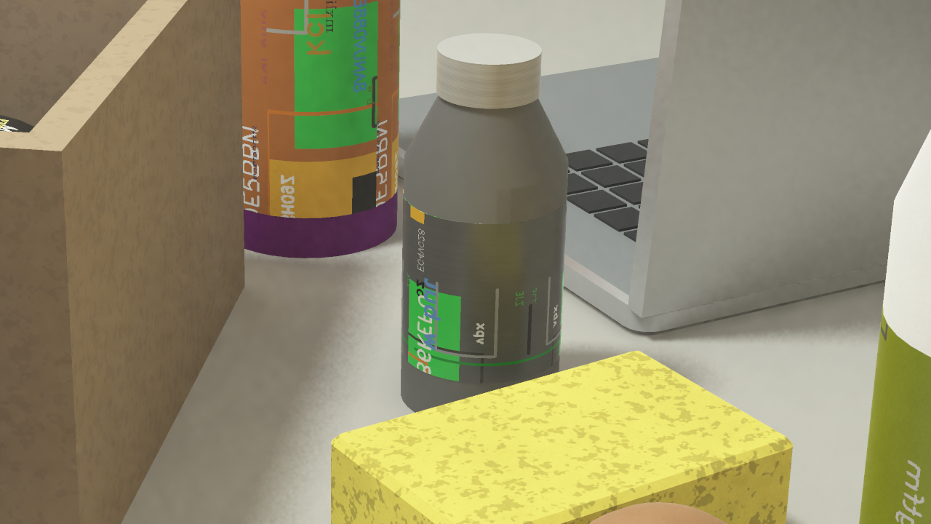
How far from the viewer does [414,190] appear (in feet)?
2.082

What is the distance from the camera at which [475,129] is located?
2.045 feet

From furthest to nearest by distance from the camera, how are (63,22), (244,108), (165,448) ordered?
(244,108) > (63,22) > (165,448)

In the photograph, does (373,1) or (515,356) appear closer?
(515,356)

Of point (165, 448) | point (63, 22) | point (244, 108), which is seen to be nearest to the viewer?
point (165, 448)

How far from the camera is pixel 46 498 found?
1.807 ft

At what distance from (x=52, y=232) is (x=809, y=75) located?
27.5 centimetres

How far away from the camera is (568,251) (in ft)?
2.453

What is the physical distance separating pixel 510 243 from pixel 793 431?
4.10 inches

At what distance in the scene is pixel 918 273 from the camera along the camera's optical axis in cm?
43.2

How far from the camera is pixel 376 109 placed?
0.759 m

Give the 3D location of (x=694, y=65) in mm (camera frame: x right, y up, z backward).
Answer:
(69, 60, -670)

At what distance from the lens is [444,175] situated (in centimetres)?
62.5

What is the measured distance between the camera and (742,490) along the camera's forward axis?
1.863 feet

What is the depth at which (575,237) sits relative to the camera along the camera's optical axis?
0.759 meters

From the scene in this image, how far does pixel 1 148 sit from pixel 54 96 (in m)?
0.201

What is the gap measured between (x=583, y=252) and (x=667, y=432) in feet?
0.586

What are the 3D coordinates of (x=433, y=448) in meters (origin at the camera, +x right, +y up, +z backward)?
(-0.008, -0.048, -0.564)

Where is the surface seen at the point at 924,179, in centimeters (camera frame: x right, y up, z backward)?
(9.0, 1.6, -43.3)

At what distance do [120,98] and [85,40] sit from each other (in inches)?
5.80

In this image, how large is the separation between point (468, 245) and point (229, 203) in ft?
0.368

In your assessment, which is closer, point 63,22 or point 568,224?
point 63,22
